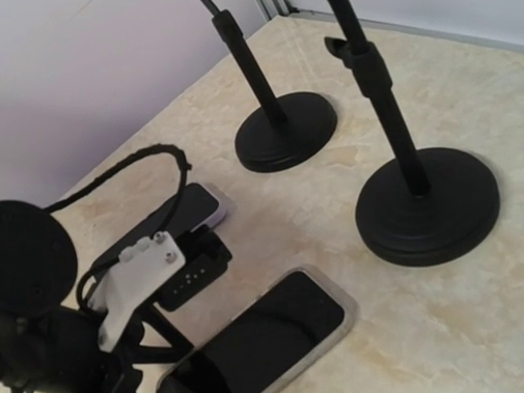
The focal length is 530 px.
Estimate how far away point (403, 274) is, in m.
0.368
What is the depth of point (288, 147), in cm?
51.8
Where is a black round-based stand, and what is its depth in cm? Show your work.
Location: (268, 146)
Edges: (238, 158), (332, 107)
Apparent span = √((332 − 238)² + (158 − 107)²) = 107 px
Physical span ≈ 11.1 cm
Depth = focal length × physical span ÷ apparent span = 530 × 11.1 ÷ 107 = 55.0 cm
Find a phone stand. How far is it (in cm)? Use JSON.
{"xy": [429, 205], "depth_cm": 37.2}
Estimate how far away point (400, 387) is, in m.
0.311
